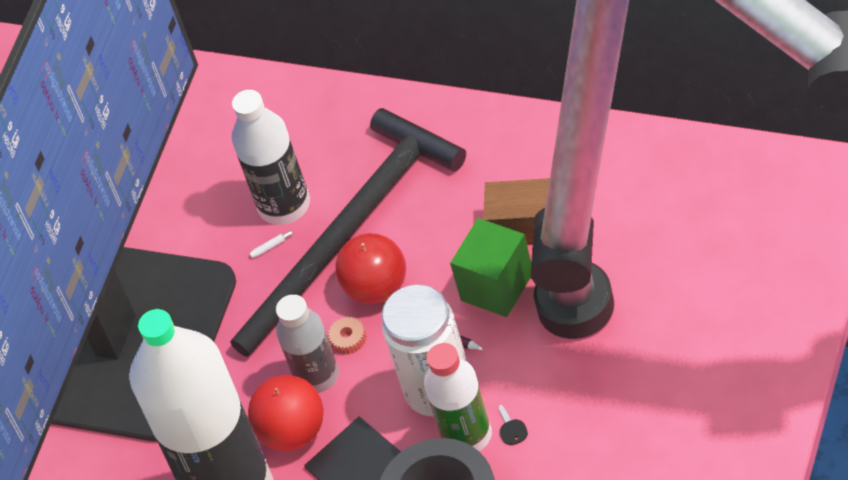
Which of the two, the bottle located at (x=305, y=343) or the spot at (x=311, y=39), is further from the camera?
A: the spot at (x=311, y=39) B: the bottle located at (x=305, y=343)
A: the spot at (x=311, y=39)
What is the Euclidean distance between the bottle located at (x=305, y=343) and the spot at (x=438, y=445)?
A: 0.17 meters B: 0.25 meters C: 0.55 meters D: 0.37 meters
A: 0.17 meters
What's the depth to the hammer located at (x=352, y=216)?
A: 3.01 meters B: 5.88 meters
A: 3.01 meters
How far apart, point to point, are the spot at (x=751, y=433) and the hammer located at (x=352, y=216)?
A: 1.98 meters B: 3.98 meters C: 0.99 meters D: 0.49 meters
D: 0.49 meters
